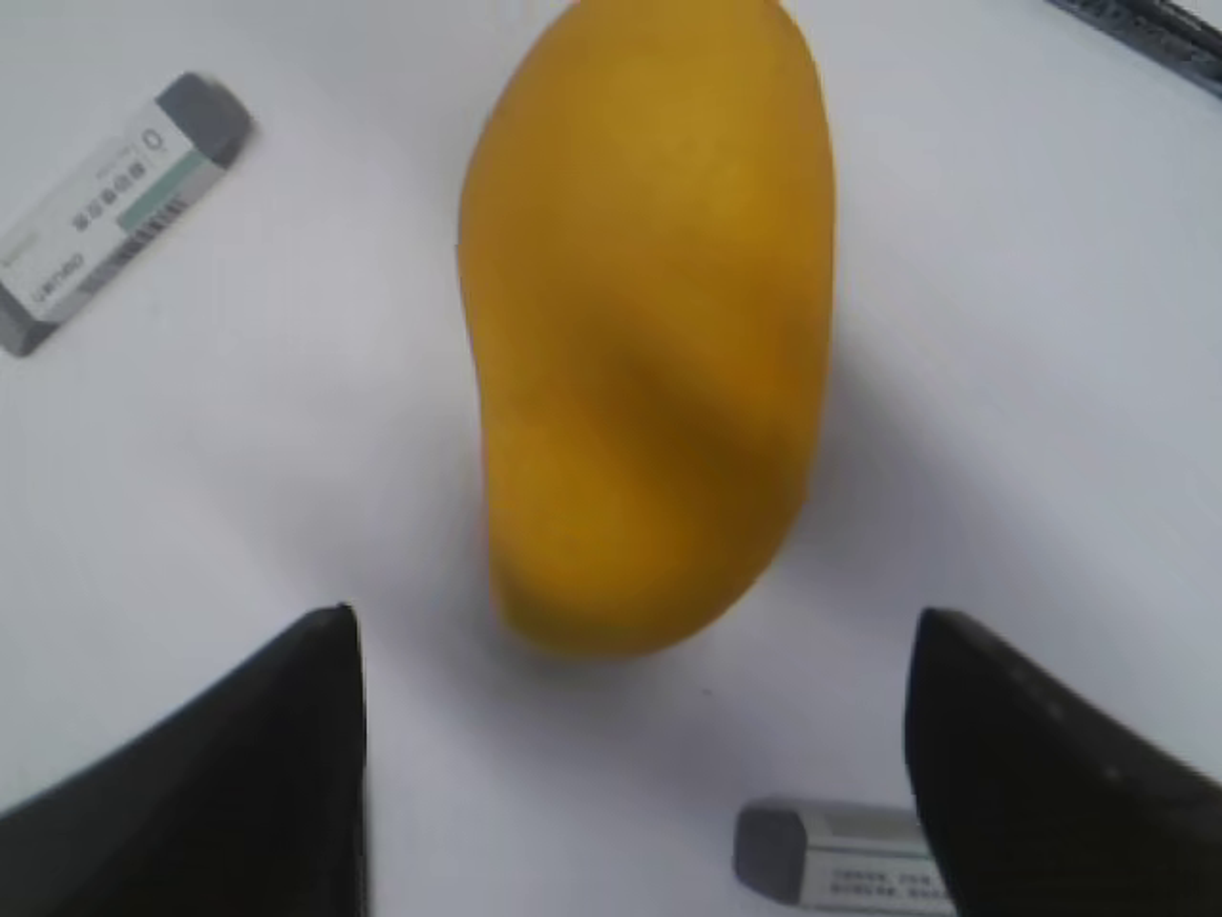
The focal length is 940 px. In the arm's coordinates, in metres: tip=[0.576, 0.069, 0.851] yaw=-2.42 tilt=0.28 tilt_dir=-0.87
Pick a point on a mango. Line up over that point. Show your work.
Mango: at (646, 220)
Where the gripper would land: (625, 604)
Error right in the image: about 0.002 m
Error up in the image: about 0.060 m
Image right, in the arm's axes = (cos(yaw), sin(yaw)) = (cos(-2.42), sin(-2.42)) = (-0.751, -0.661)
Image up, in the arm's axes = (-sin(yaw), cos(yaw)) = (0.661, -0.751)
Move = error right * image right + error up * image up = 0.002 * (-0.751, -0.661) + 0.060 * (0.661, -0.751) = (0.038, -0.046) m
Target = tip + move = (0.576, 0.069) + (0.038, -0.046) = (0.614, 0.023) m
Length of the move = sqrt(0.038^2 + (-0.046)^2) = 0.060 m
Lined up already (within 0.02 m)? 0.060 >= 0.02, so no
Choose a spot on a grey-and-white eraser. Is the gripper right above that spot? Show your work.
Grey-and-white eraser: at (180, 144)
Where the gripper would land: (625, 604)
Error right in the image: about -0.083 m
Error up in the image: about 0.078 m
Image right, in the arm's axes = (cos(yaw), sin(yaw)) = (cos(-2.42), sin(-2.42)) = (-0.751, -0.661)
Image up, in the arm's axes = (-sin(yaw), cos(yaw)) = (0.661, -0.751)
Move = error right * image right + error up * image up = -0.083 * (-0.751, -0.661) + 0.078 * (0.661, -0.751) = (0.114, -0.004) m
Target = tip + move = (0.576, 0.069) + (0.114, -0.004) = (0.690, 0.065) m
Length of the move = sqrt(0.114^2 + (-0.004)^2) = 0.114 m
Lined up (within 0.02 m)? 0.114 >= 0.02, so no
